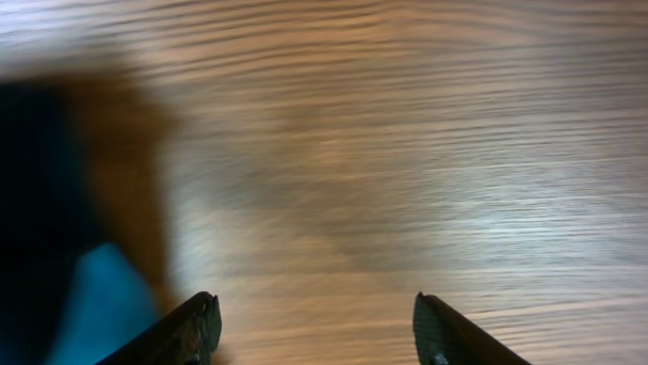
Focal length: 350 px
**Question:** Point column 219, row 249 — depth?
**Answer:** 141 mm.

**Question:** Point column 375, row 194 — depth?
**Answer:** 134 mm.

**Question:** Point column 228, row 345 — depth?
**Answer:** 165 mm.

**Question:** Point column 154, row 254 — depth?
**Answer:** 140 mm.

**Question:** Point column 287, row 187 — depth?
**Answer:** 131 mm.

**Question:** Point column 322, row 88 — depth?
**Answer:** 116 mm.

